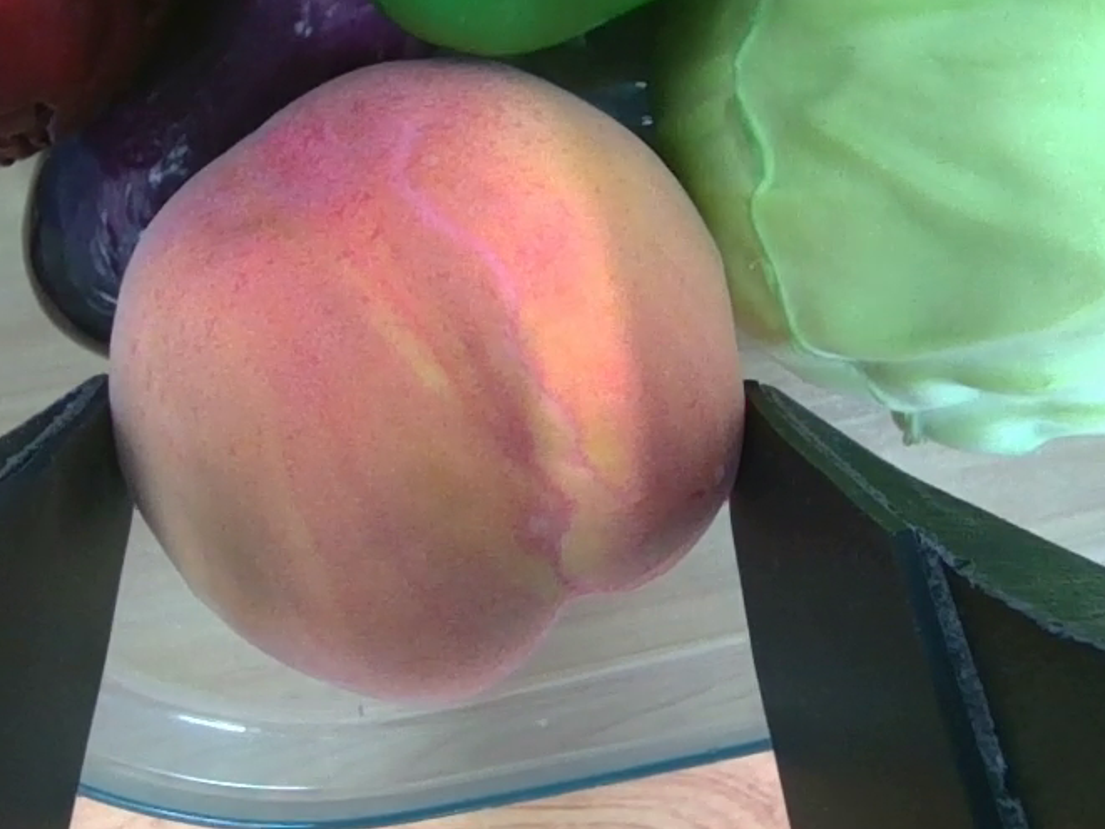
the pink-orange peach aperture needed (cm)	7
direct distance the pink-orange peach near column 423, row 361–the cabbage near column 1048, row 77 (cm)	7
